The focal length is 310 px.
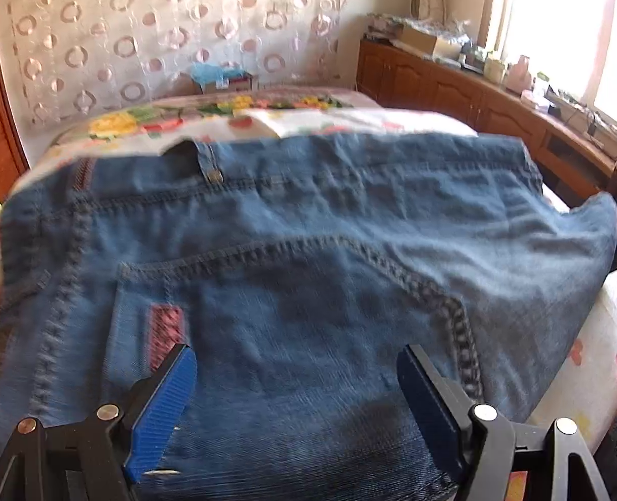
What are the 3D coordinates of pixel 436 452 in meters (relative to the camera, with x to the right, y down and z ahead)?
(0.038, 0.057, 0.070)

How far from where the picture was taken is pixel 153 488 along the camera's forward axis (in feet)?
0.26

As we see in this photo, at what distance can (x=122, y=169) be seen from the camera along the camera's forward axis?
18.0cm

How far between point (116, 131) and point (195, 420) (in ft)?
3.85

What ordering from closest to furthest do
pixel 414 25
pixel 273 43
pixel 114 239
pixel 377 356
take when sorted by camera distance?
1. pixel 377 356
2. pixel 114 239
3. pixel 414 25
4. pixel 273 43

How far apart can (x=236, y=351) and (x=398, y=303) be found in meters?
0.08

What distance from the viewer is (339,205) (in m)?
0.21

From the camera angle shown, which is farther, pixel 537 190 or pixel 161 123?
pixel 161 123

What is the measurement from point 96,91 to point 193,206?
197.9cm

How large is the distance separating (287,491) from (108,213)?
0.18 metres

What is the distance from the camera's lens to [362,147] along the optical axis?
25.5 cm

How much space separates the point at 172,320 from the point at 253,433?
6.5 cm

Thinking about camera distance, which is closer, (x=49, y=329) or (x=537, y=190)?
(x=49, y=329)

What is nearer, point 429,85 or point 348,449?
point 348,449

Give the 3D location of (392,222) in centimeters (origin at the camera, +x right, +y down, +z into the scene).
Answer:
(5.7, -1.9, 20.5)

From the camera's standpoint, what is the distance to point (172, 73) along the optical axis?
157.5cm

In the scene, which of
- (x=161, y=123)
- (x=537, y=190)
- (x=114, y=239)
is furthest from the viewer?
(x=161, y=123)

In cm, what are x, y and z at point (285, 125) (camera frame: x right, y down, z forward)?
(-2.5, -14.4, 34.0)

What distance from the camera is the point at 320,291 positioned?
15.3 cm

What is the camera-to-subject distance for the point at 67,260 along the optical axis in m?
0.14

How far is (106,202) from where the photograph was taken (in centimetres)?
16.7

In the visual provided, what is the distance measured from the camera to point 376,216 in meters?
0.20

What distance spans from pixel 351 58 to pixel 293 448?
236.9cm
